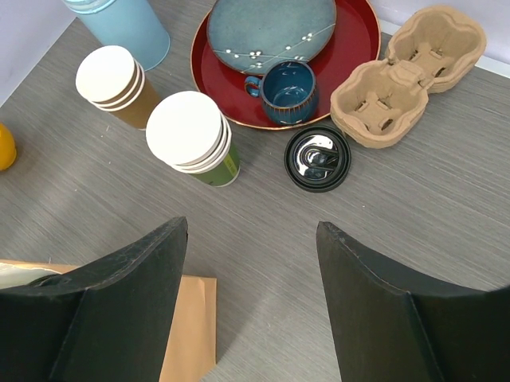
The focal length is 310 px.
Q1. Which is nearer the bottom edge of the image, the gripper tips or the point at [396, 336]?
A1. the point at [396, 336]

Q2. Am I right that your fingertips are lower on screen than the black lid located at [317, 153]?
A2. yes

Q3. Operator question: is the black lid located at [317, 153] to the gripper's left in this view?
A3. no

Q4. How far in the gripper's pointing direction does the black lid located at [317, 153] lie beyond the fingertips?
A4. 219 millimetres

